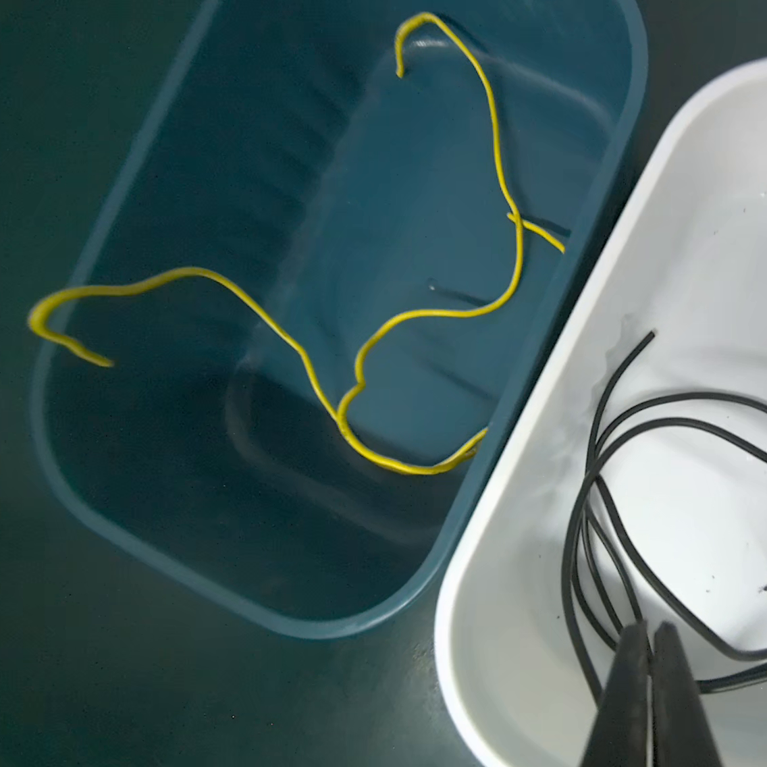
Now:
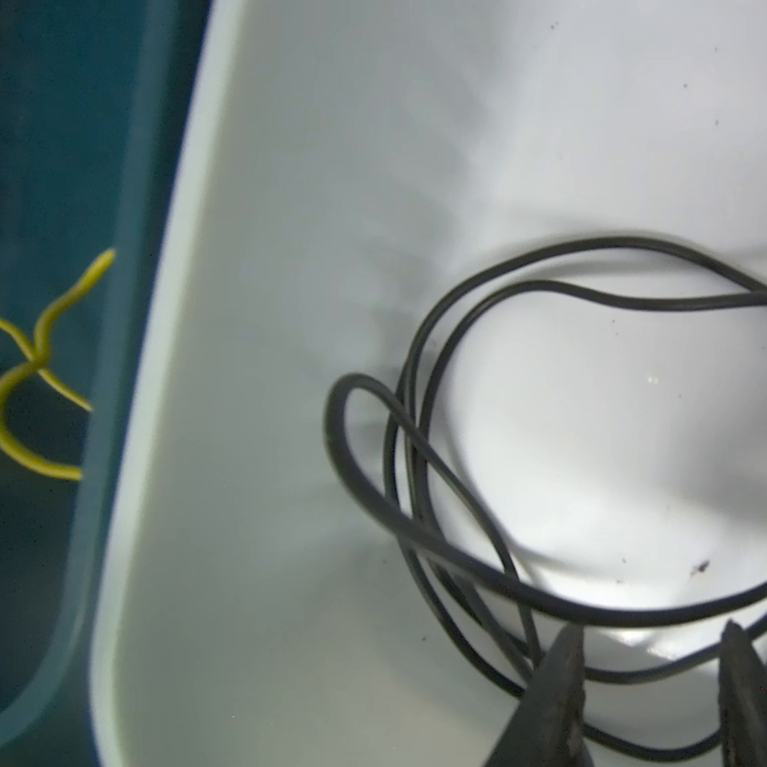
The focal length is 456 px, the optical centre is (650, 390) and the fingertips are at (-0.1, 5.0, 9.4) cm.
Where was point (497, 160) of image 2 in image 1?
[667, 308]
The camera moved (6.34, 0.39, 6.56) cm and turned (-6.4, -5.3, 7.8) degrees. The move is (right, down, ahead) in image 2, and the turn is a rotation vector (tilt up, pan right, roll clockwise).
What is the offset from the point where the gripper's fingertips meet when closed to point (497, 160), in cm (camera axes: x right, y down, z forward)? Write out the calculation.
Match in image 1: (667, 308)
Lens distortion: small
Without the rotation = (667, 308) rotated by (6.4, 5.3, -7.8) degrees = (695, 249)
Disparity in x = 695 - 497 = 198 px
Pixels from centre = 695 - 650 = 45 px
Depth = (focal length * move right - pixels from centre * move ahead) / disparity = (456 * 6.34 - 45 * 6.56) / 198 = (2891.04 - 295.2) / 198 = 2595.84 / 198 = 13.1 cm
Right of the camera ~ -4.4 cm
Down from the camera ~ -6.2 cm
Offset = (right, down, depth) - fingertips = (-4.4, -6.2, 13.1) - (-0.1, 5.0, 9.4) = (-4.3, -11.2, 3.7) cm
If I closed now, would that point be between the fingertips? no
